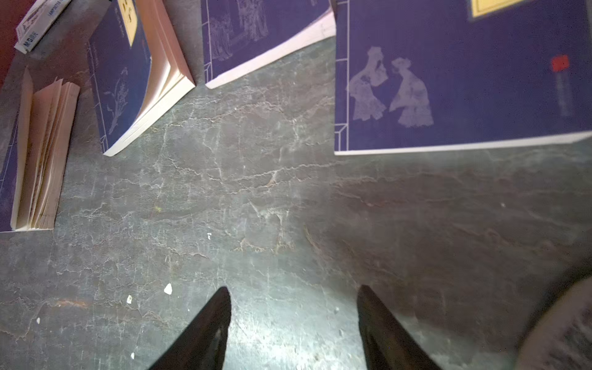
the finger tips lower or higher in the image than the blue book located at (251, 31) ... lower
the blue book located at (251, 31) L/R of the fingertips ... left
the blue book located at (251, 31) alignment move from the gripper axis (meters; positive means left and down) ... (+0.040, -0.119)
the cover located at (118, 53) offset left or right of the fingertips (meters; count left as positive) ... +0.214
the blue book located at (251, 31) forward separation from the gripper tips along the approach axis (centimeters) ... 16.8
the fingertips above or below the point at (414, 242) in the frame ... below
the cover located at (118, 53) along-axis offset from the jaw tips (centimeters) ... 22.6
